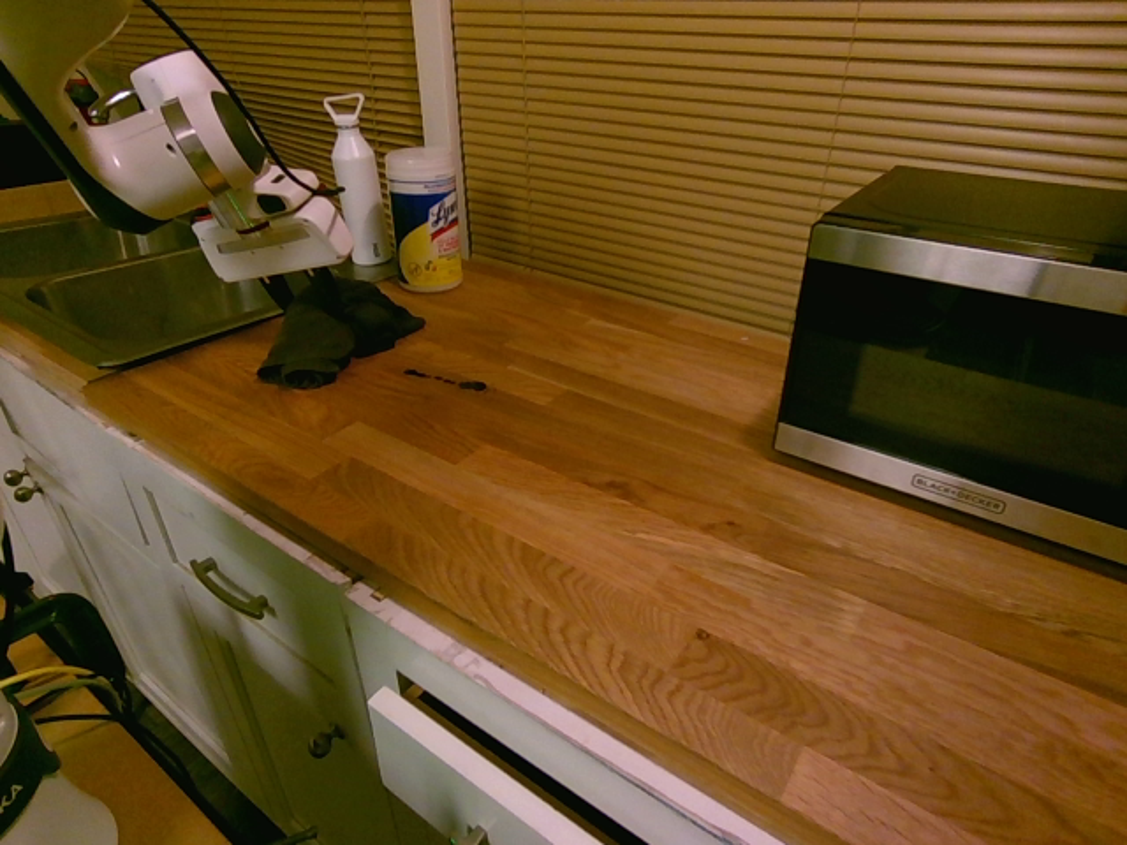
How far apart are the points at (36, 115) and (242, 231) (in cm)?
27.1
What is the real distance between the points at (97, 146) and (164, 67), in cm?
12.8
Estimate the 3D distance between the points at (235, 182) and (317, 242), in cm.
12.7
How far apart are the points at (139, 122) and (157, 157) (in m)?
0.039
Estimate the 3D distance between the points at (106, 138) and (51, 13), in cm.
19.4
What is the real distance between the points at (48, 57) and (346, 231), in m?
0.350
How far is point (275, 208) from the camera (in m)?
0.785
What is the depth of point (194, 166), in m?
0.672
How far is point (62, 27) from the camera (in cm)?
48.9
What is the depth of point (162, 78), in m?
0.693
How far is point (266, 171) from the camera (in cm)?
80.0
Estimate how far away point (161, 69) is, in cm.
69.7
